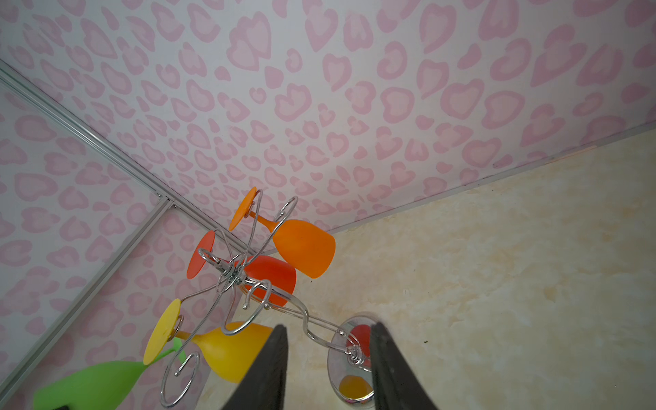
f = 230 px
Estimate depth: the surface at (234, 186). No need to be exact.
It's 30 inches away.
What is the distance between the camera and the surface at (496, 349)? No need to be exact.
Approximately 13 inches.
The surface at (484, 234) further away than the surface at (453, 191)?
Nope
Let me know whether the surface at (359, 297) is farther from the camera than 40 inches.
Nope
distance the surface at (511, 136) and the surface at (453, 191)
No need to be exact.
I'd say 6 inches.
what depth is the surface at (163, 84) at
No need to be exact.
22 inches from the camera.
